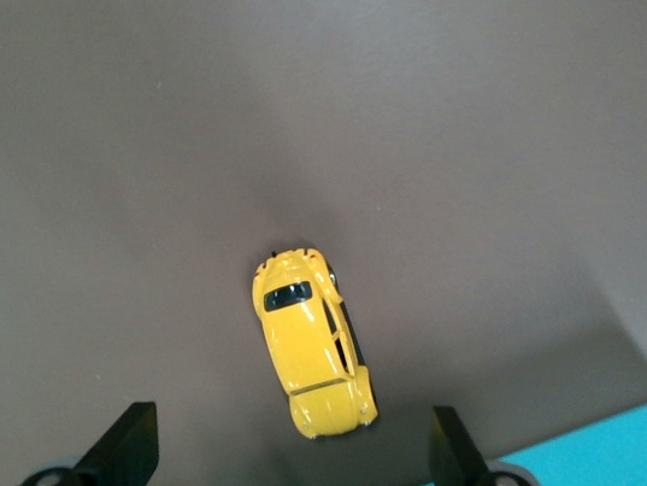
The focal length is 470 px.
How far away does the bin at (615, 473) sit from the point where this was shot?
It's roughly 8.2in from the lens.

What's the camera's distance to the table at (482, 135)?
Close to 9.8in.

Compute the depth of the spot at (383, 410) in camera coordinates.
Close to 10.7in.

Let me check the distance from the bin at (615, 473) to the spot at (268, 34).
The distance is about 10.9in.

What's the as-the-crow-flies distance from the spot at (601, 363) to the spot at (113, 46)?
Approximately 12.9in.

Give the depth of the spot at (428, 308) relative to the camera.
I'd estimate 10.3in.

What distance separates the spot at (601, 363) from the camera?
It's roughly 10.0in from the lens.

